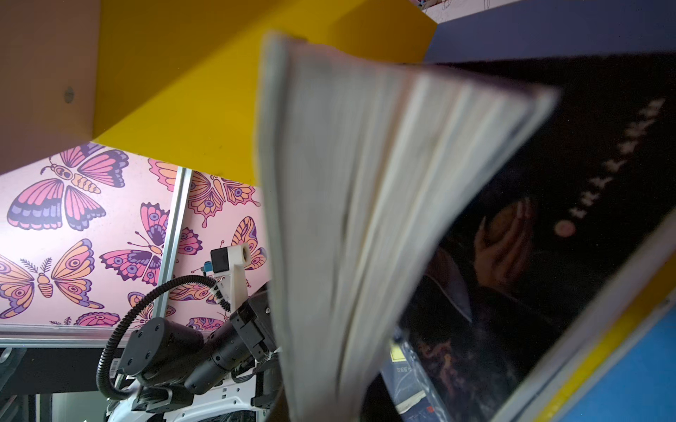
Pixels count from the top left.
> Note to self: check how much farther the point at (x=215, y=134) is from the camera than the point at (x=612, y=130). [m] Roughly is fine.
Roughly 0.14 meters.
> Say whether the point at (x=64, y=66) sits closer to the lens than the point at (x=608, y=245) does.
Nope.
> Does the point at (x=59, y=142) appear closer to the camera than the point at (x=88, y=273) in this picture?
Yep.
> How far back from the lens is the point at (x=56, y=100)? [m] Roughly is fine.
Roughly 0.14 meters.
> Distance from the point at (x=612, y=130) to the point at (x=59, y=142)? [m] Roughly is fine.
Roughly 0.28 meters.
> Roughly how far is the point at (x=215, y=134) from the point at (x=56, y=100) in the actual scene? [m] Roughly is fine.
Roughly 0.09 meters.
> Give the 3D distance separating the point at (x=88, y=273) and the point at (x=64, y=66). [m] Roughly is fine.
Roughly 0.70 meters.
